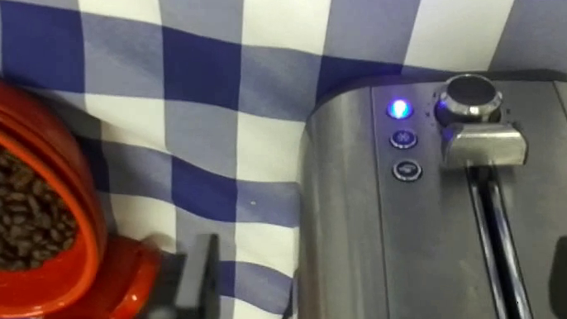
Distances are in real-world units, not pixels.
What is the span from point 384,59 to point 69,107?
171 millimetres

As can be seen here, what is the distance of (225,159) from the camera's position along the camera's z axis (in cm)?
34.7

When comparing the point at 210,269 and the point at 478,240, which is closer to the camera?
the point at 210,269

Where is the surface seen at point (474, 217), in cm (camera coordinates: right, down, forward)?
(6.9, 2.1, 22.1)

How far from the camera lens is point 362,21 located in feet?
0.941

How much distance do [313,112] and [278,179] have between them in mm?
68

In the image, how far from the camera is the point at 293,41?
0.973 ft

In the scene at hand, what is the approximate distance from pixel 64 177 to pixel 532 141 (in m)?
0.207

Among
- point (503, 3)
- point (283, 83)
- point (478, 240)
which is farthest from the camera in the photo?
point (283, 83)

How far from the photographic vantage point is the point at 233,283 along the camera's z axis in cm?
42.0

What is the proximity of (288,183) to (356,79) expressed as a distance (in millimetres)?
85

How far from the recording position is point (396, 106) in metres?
0.267

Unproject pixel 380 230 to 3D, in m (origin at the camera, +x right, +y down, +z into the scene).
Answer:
(0.035, 0.026, 0.222)

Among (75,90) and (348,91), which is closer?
(348,91)

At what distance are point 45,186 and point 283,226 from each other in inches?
5.57

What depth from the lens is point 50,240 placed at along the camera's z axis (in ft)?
1.153

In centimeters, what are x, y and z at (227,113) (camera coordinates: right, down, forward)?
(-3.0, -2.4, 32.7)

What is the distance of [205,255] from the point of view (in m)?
0.141

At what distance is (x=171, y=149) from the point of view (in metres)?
0.346

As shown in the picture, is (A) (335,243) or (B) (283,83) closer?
(A) (335,243)

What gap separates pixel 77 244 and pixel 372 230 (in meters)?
0.199

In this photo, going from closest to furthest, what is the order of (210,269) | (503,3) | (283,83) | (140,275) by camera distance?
(210,269)
(503,3)
(283,83)
(140,275)

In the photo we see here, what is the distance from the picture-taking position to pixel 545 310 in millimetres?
192
